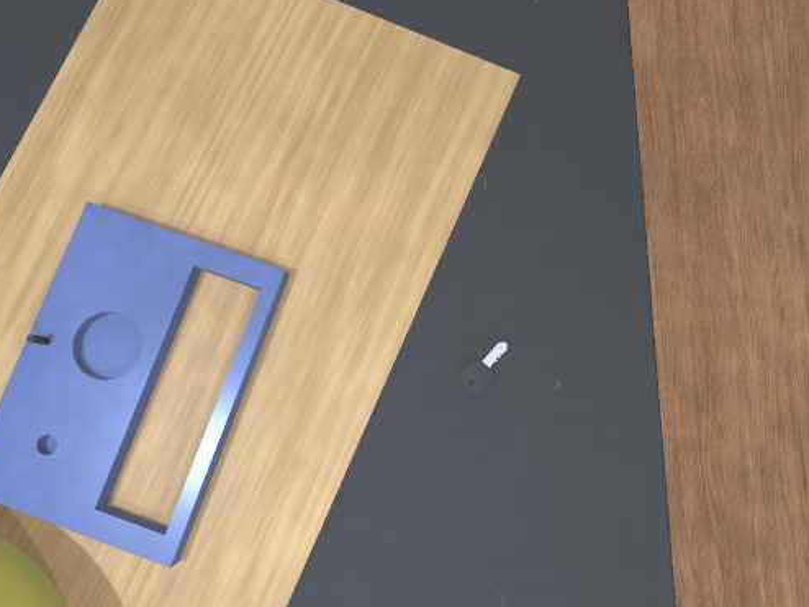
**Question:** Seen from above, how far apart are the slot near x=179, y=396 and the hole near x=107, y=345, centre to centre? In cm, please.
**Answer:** ~6.0 centimetres

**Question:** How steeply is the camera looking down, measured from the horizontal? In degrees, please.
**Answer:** ~80 degrees

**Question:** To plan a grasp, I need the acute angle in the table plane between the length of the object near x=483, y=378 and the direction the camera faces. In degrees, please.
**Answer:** ~37 degrees

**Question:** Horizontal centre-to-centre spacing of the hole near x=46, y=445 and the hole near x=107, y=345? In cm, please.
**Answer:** ~7.4 centimetres

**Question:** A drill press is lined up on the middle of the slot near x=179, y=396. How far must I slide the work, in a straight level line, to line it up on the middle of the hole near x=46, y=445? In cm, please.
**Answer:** ~9.0 centimetres

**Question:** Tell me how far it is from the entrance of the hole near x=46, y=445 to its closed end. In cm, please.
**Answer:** ~0.9 centimetres

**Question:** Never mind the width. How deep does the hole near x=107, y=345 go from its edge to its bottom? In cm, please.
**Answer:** ~1.0 centimetres

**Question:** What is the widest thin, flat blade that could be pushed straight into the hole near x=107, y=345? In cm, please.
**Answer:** ~4.6 centimetres

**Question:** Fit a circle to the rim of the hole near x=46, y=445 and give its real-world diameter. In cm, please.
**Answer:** ~1.3 centimetres

